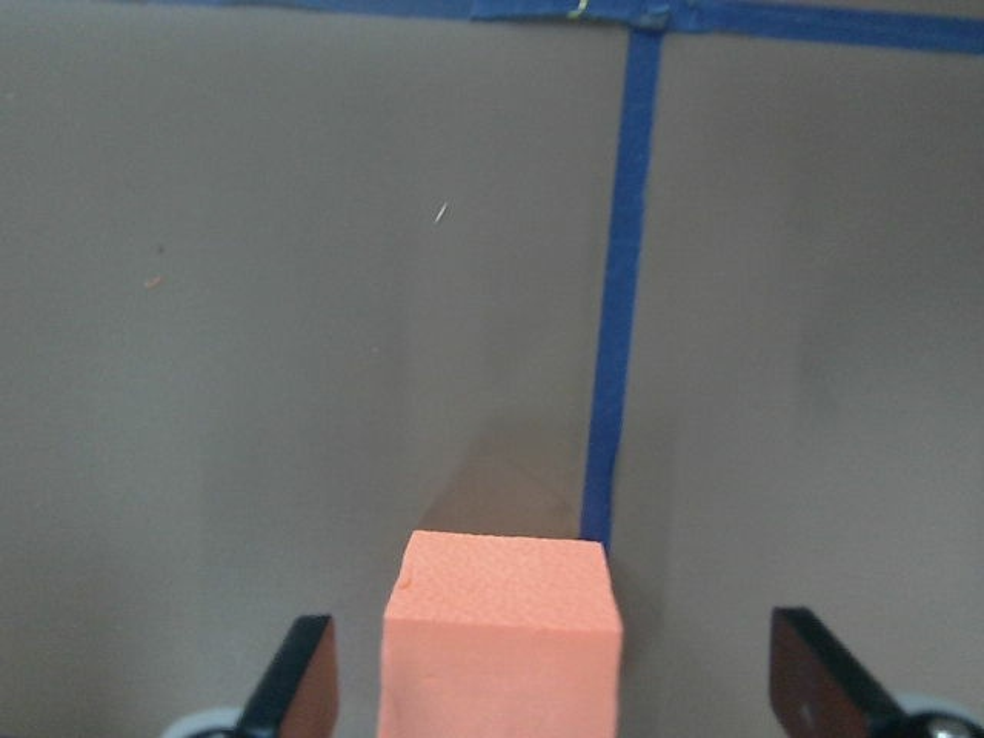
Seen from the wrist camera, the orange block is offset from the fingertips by 1.0 cm left.
